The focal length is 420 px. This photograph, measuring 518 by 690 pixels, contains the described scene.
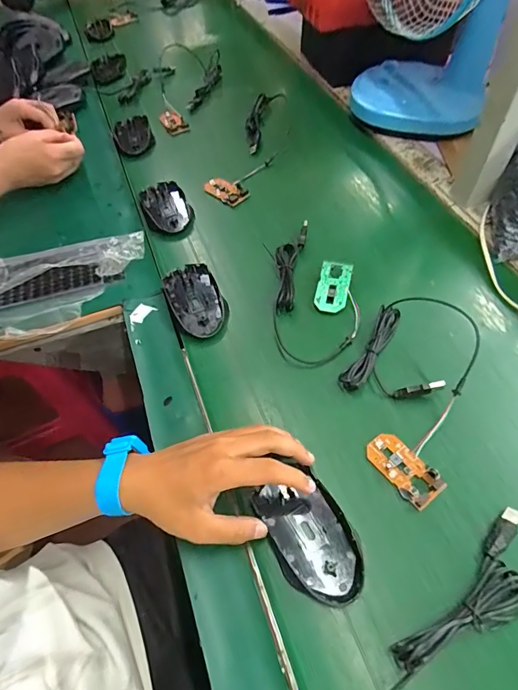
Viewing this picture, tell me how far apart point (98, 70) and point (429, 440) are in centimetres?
96.8

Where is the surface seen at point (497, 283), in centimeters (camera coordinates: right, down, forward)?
(28.4, -7.3, 50.9)

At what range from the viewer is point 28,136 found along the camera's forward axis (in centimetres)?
60.9

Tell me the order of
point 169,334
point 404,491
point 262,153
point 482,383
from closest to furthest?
point 404,491, point 482,383, point 169,334, point 262,153

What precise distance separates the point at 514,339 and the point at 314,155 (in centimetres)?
42.4

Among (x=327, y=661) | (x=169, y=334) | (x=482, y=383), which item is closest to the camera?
(x=327, y=661)

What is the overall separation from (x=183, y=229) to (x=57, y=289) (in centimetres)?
18.4

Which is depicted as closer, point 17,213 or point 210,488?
point 210,488

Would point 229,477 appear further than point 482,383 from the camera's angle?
No

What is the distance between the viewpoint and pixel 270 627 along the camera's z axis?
1.025ft

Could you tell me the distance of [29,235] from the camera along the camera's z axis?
0.64 m

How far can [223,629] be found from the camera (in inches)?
12.20

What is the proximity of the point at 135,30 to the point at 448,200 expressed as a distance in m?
0.97

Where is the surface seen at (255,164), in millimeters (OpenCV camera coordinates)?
(-7, -288, 677)

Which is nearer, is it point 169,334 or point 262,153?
point 169,334

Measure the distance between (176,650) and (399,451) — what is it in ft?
1.03

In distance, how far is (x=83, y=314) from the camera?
0.49m

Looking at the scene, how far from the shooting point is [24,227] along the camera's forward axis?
62.8 centimetres

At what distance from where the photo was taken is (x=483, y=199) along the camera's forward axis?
0.57m

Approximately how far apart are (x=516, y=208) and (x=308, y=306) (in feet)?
0.92

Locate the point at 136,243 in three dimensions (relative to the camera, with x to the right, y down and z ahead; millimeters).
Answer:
(-162, -134, 553)

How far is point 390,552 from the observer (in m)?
0.34

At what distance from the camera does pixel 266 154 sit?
683 millimetres
